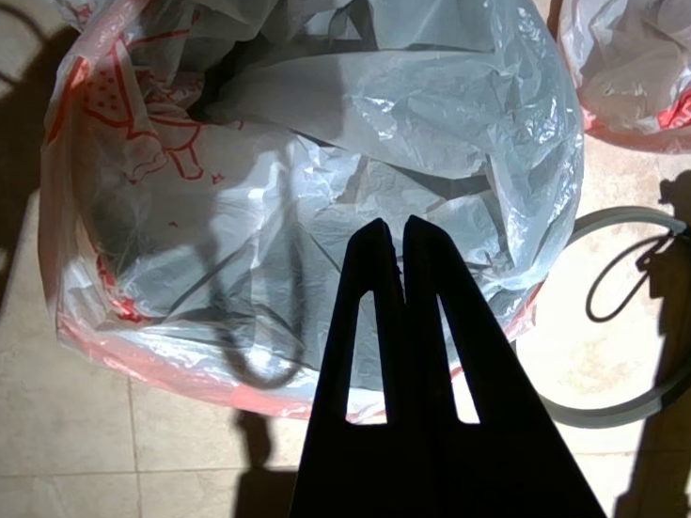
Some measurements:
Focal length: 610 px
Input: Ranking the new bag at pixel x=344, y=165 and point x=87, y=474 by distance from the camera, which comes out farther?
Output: point x=87, y=474
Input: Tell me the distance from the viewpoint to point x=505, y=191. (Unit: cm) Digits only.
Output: 32.1
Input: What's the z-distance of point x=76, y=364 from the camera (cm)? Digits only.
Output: 62.0
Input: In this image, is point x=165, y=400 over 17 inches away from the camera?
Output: Yes.
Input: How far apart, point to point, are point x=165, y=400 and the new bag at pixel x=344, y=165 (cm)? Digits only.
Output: 39.5
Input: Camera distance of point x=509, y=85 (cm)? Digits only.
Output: 30.3
